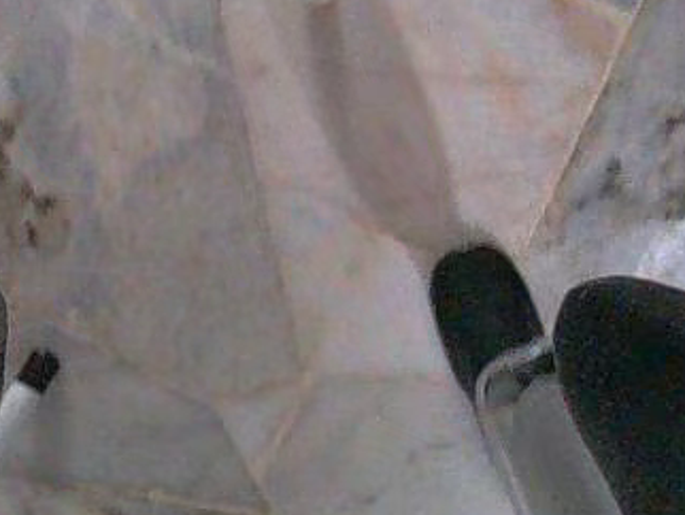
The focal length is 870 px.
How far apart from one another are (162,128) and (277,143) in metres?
0.090

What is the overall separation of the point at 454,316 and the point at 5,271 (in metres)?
0.355

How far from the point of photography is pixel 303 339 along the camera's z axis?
2.172 feet

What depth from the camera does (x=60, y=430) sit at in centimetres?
68.1

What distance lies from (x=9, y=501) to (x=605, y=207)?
20.59 inches

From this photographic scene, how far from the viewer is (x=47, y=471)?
685 millimetres

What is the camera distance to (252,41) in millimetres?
644

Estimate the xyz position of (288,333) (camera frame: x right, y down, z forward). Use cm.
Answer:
(-4.3, 5.8, 66.2)

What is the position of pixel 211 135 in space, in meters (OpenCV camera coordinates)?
(-0.100, -0.094, 0.652)

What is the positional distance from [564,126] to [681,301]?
1.872 ft

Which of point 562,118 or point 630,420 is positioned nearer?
point 630,420

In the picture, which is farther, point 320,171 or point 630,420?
point 320,171

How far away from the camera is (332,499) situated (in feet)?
2.196

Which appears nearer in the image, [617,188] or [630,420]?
[630,420]

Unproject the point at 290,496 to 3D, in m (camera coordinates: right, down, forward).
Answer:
(-0.041, 0.186, 0.672)

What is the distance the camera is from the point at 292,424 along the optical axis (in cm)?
66.7

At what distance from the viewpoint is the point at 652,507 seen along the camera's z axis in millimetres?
90

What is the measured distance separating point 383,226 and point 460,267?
64mm

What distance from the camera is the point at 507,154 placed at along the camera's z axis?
0.644 m

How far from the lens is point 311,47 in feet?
2.108

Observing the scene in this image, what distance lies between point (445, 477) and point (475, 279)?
6.13 inches
